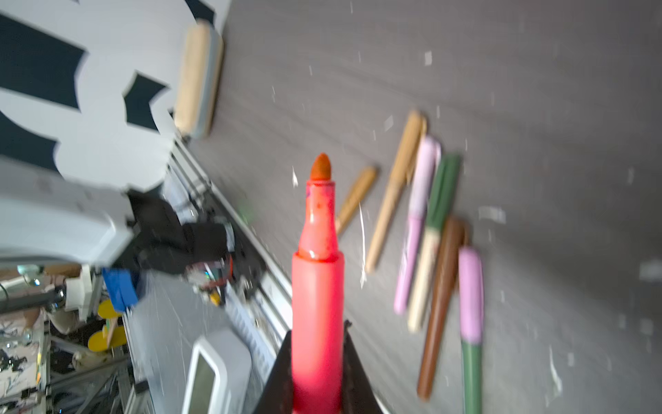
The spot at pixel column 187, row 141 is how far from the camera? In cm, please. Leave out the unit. 50.6
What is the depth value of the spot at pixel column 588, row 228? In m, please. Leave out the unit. 0.140
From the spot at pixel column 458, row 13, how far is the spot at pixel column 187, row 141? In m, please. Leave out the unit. 0.510
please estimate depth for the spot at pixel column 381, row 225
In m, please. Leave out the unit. 0.210
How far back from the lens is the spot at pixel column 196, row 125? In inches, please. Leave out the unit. 16.4
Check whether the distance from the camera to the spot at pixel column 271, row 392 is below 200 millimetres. Yes.
